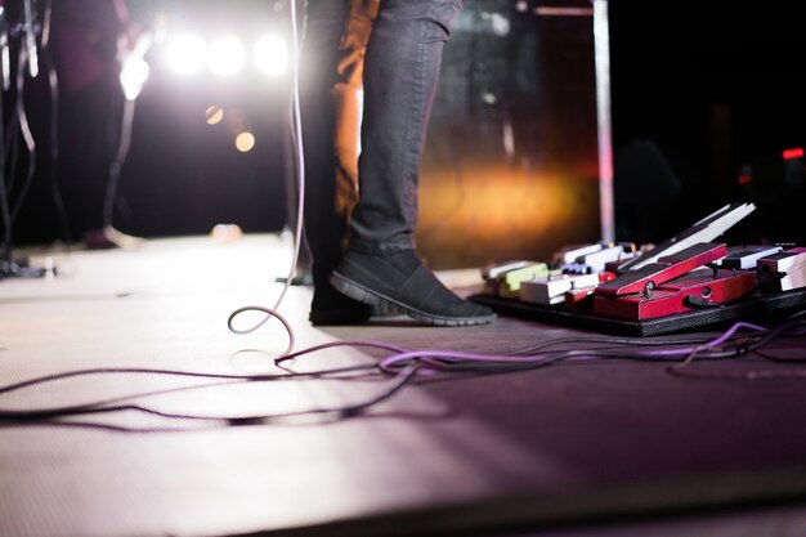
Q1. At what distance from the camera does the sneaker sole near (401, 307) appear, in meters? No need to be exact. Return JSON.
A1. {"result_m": 1.9}

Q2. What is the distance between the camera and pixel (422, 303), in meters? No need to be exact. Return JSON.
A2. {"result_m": 1.9}

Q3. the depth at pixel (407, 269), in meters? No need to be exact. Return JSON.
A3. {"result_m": 1.9}

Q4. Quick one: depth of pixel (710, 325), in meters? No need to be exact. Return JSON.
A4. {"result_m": 1.8}

